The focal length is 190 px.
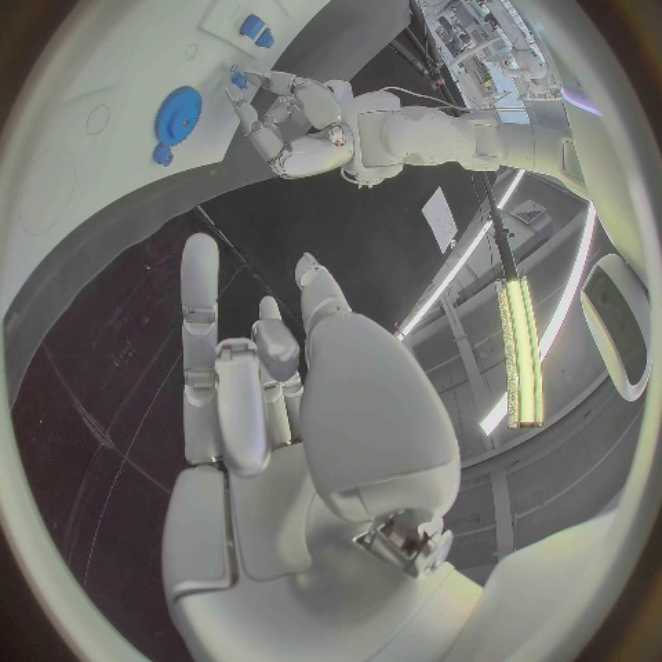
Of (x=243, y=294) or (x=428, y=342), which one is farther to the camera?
(x=428, y=342)

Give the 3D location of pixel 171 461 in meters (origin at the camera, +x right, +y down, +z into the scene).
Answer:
(-0.541, 0.372, 0.458)

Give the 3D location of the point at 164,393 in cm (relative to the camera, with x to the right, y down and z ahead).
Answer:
(-57.0, 18.2, 50.0)

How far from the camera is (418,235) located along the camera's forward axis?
951mm

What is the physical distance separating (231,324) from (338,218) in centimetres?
65.1

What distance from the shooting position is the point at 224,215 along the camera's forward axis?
0.75 m

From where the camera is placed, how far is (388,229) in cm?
91.2

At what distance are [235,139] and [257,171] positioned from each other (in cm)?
22.3

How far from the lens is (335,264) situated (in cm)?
94.1

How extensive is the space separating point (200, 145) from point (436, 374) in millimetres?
2960

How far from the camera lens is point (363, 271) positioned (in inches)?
38.53

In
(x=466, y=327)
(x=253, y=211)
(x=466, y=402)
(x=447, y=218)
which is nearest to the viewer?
(x=253, y=211)

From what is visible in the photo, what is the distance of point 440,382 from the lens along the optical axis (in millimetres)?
2312

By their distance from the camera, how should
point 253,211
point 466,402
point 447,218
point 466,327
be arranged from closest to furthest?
point 253,211 < point 447,218 < point 466,402 < point 466,327

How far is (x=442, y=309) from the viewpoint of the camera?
256.9 cm

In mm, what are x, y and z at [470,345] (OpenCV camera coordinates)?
(1890, 160, 1956)

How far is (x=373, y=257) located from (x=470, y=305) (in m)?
2.40

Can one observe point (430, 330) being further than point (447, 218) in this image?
Yes

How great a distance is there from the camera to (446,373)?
228.3 centimetres

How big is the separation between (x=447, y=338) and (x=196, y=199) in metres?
2.93

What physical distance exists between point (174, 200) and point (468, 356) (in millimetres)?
2519

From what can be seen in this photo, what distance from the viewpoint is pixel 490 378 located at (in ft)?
7.01

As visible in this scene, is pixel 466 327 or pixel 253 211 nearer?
pixel 253 211
